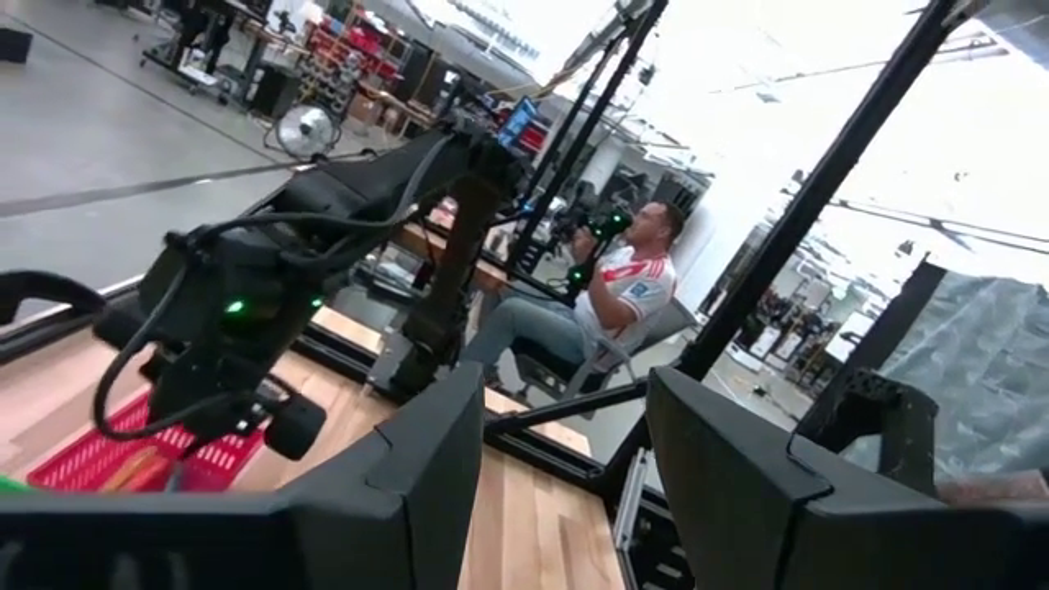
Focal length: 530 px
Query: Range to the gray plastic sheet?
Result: about 198.7 centimeters
